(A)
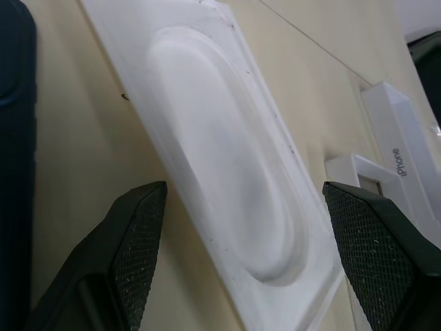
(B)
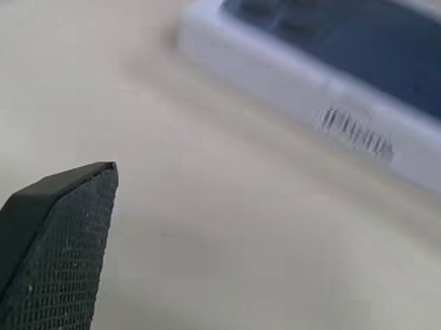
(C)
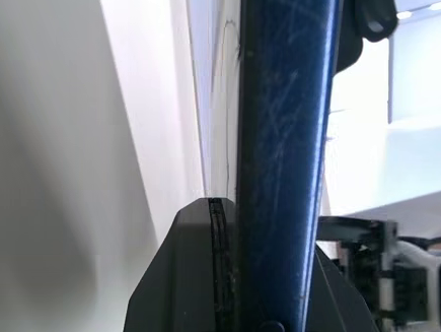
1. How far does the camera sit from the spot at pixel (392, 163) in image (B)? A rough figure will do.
Around 20cm
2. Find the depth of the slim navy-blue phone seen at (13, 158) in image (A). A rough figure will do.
Around 7cm
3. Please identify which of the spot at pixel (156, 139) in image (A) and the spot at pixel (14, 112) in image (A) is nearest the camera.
The spot at pixel (14, 112) in image (A)
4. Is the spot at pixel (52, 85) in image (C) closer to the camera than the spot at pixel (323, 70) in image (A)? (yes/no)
Yes
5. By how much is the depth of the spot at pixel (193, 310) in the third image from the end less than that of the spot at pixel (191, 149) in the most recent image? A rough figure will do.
12cm
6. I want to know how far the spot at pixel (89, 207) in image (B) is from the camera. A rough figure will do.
Around 9cm
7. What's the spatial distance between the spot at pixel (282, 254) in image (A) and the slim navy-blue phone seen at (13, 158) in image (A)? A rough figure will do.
Around 12cm
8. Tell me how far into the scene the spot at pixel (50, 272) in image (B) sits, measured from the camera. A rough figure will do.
Around 7cm
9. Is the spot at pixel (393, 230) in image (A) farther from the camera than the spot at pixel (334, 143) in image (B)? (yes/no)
No
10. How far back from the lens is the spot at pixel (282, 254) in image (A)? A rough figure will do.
Around 14cm
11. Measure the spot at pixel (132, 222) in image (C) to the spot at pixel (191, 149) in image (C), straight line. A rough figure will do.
Around 8cm
